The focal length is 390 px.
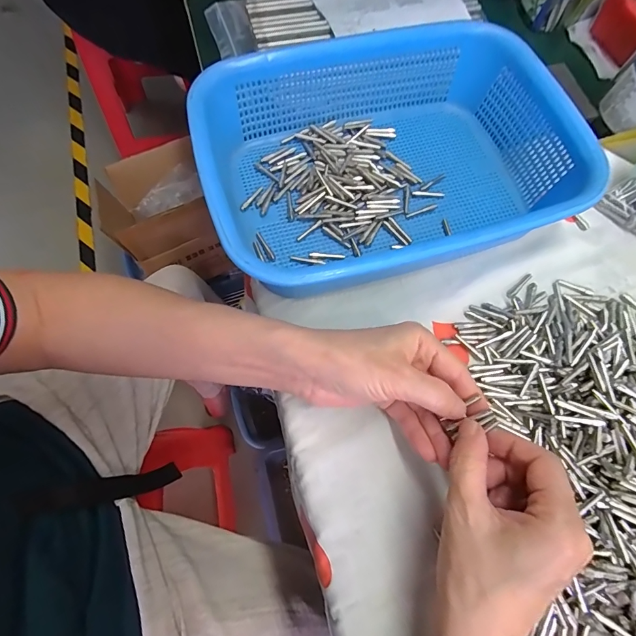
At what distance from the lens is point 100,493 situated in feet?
1.234

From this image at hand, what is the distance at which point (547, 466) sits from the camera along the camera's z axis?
204 mm

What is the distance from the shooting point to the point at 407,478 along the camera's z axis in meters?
0.263

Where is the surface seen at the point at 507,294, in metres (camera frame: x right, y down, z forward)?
(0.157, -0.020, 0.318)

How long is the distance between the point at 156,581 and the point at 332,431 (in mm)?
282

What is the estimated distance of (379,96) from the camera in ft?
1.204

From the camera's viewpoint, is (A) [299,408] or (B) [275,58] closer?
(A) [299,408]

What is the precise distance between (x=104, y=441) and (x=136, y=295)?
0.284 m

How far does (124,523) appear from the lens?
1.292 ft

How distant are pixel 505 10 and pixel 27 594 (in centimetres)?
72.6

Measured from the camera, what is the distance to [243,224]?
32.7cm

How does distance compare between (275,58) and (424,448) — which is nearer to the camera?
(424,448)

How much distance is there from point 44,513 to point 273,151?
0.365 m

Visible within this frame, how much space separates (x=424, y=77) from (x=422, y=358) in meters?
0.280

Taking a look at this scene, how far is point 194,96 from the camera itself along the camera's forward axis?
0.291 m

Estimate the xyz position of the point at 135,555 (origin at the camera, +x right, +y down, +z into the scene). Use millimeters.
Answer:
(-182, 236, 384)

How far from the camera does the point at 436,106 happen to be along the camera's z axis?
0.384 m

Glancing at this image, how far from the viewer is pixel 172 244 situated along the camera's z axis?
2.516 feet

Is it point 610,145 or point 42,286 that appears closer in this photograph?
point 42,286

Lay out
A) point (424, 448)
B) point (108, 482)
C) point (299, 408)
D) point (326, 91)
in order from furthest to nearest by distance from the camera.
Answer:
point (108, 482), point (326, 91), point (299, 408), point (424, 448)

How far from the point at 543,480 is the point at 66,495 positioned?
37.3 centimetres

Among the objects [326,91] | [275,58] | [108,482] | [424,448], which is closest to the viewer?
[424,448]

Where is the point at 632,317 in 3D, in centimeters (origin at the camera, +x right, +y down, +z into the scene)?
(25.6, 0.0, 31.3)
